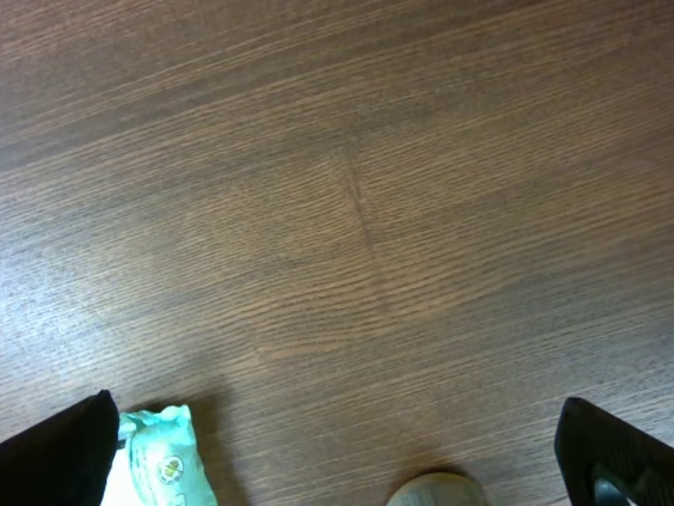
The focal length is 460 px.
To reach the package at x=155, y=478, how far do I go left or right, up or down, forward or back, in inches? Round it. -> 3 inches to the left / 5 inches down / 3 inches forward
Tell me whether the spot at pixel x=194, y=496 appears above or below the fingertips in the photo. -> below
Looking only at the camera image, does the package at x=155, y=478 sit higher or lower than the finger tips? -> lower
